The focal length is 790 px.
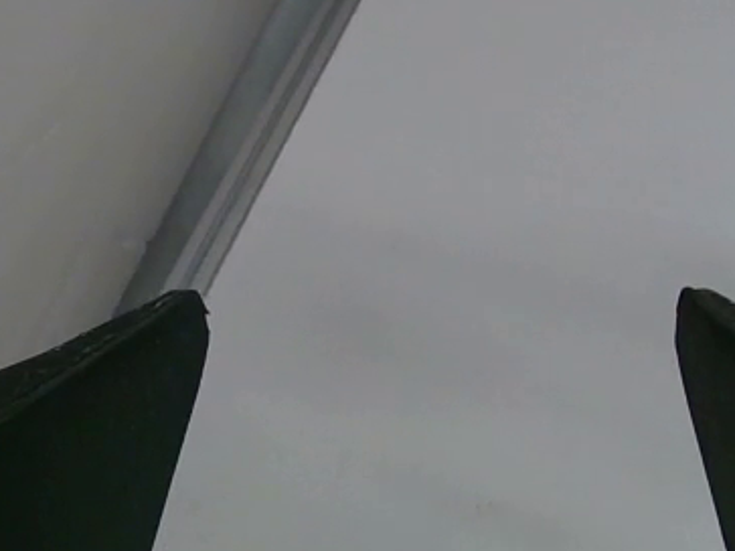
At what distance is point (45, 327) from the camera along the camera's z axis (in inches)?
20.58

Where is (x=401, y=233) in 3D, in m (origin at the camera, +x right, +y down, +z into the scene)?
(0.022, -0.026, 0.492)

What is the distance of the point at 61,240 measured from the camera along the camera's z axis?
1.696 ft

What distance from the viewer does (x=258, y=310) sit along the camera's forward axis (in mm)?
489

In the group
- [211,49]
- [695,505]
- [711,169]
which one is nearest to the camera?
[695,505]

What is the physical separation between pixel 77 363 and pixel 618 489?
1.096 feet

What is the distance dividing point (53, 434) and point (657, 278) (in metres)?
0.389

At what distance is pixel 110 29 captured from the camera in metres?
0.510

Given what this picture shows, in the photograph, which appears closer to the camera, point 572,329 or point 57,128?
point 572,329

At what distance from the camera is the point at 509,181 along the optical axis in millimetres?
492

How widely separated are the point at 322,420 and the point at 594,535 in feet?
0.509

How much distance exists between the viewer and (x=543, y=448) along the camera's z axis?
0.408m

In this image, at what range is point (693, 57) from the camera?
0.504m

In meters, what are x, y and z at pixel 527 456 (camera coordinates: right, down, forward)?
(0.083, 0.093, 0.408)

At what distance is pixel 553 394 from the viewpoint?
1.377ft

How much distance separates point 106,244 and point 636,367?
35.6 centimetres

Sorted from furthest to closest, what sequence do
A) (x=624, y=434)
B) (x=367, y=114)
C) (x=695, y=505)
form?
(x=367, y=114)
(x=624, y=434)
(x=695, y=505)

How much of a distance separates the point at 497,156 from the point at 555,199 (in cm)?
5.1

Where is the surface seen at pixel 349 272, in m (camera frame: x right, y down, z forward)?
(-0.010, -0.002, 0.487)

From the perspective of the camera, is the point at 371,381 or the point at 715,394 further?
the point at 371,381

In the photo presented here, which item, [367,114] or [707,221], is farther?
[367,114]

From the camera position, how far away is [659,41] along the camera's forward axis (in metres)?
0.517

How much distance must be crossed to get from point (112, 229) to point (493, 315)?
0.895ft
